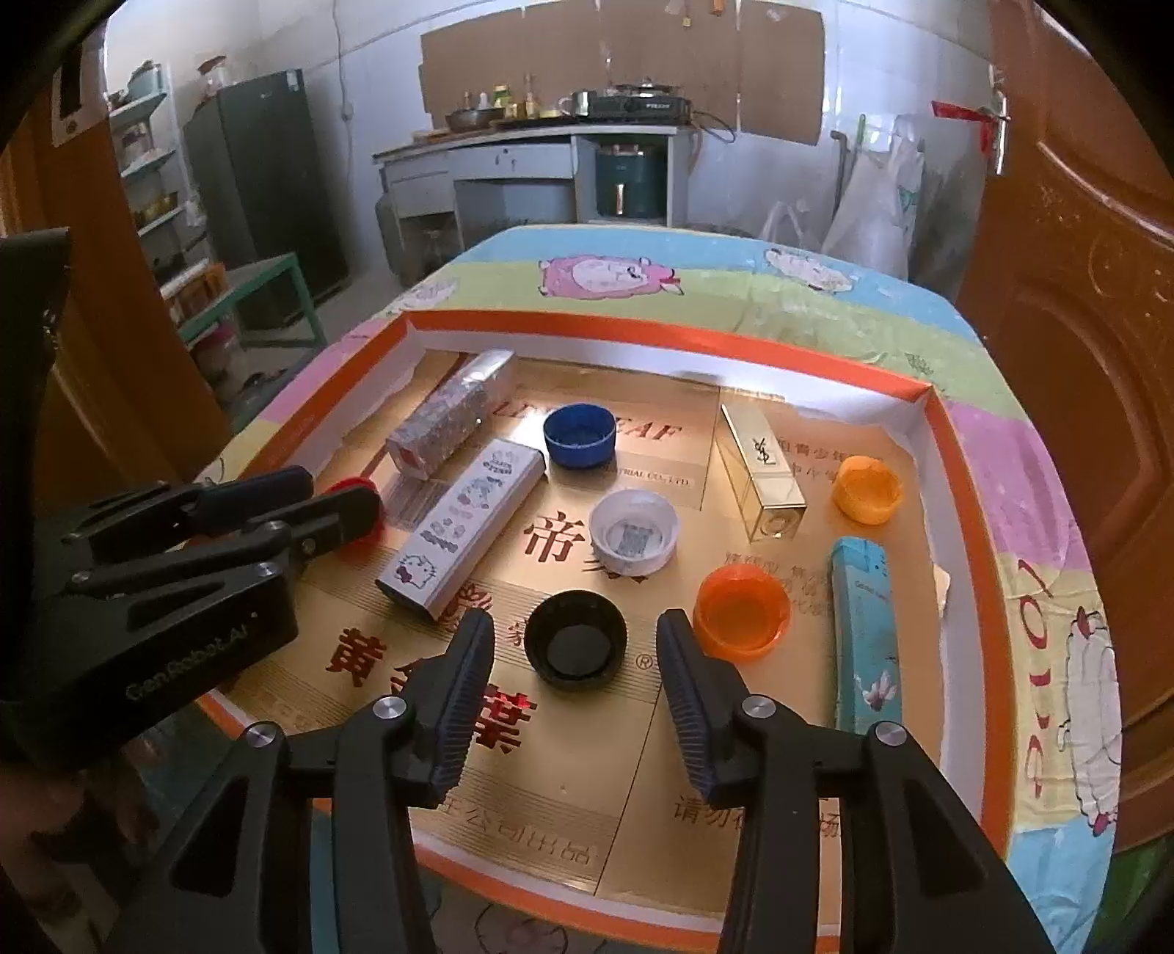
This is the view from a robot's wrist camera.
> The gold box at (768, 494) is the destination. Which way should the black cap at (577, 634) be pushed: left or right?
Right.
> Is the black cap at (577, 634) wider than 6 centimetres in width? Answer yes or no.
No.
